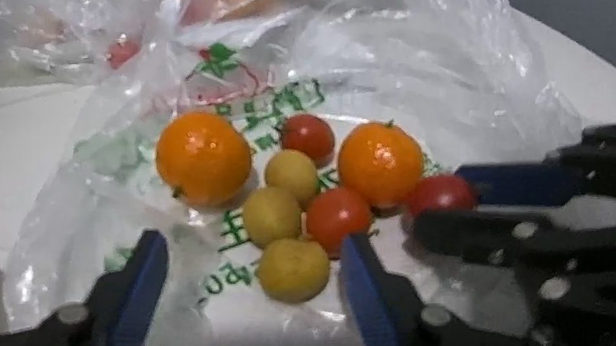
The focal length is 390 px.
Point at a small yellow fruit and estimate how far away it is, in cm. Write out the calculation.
Location: (293, 270)
Endpoints: (256, 271), (330, 271)
Apparent span = 330 - 256 = 74 px
True span ≈ 2.7 cm
Depth = focal length * true span / apparent span = 390 * 2.7 / 74 = 14.2 cm
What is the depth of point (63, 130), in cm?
25.6
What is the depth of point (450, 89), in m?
0.219
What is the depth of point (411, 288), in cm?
8.6
